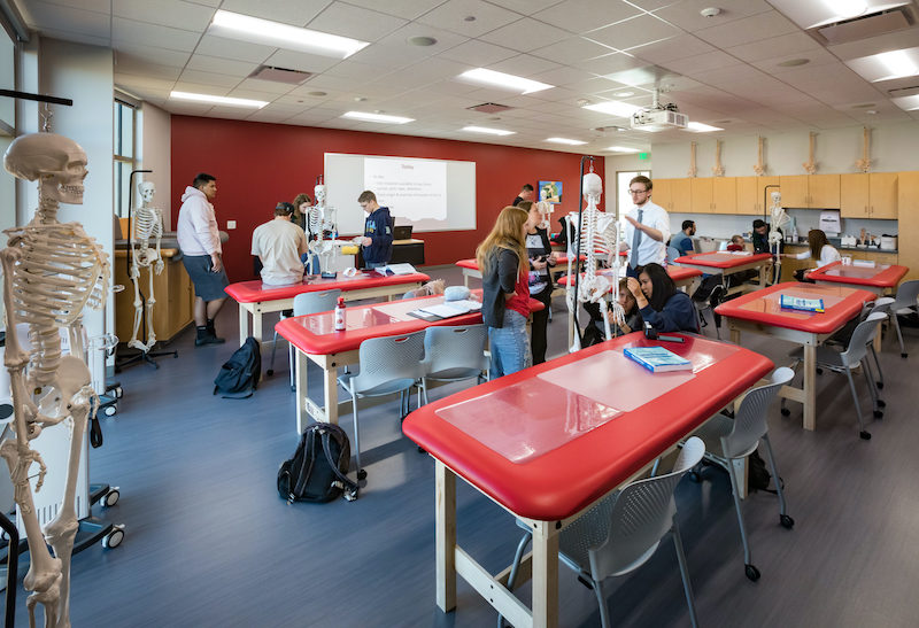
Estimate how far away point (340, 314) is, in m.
2.998
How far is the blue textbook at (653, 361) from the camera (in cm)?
232.6
